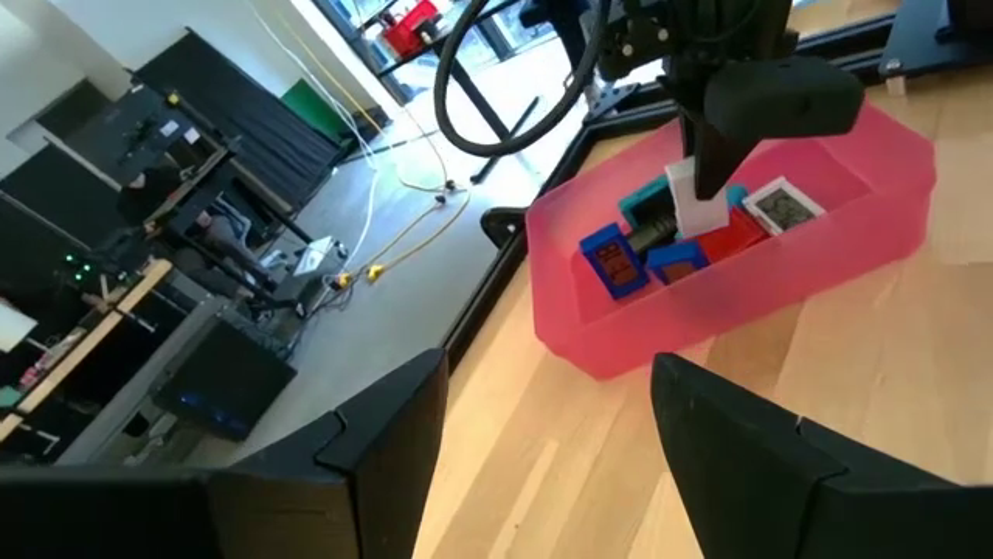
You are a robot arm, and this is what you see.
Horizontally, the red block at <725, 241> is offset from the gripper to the right.
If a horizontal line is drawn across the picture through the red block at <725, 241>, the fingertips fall below it.
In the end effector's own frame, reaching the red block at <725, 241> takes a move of 0.158 m to the right, 0.043 m down and 0.270 m forward.
